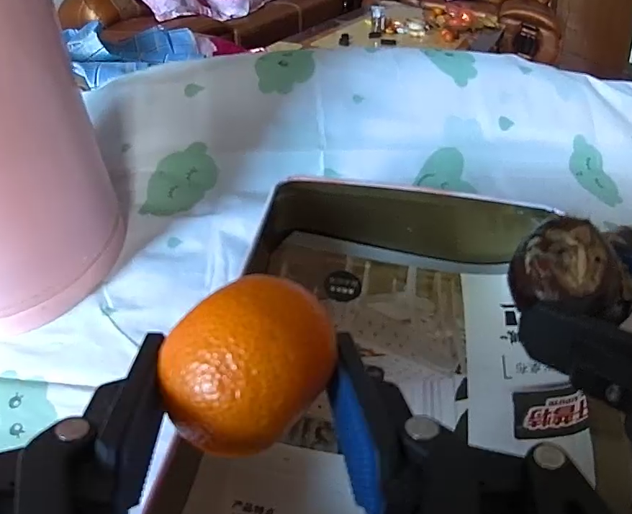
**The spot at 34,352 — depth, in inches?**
7.1in

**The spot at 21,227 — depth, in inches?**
6.7in

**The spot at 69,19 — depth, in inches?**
74.3in

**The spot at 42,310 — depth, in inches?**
7.6in

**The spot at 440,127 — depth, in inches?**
12.0in

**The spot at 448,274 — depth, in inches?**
8.9in

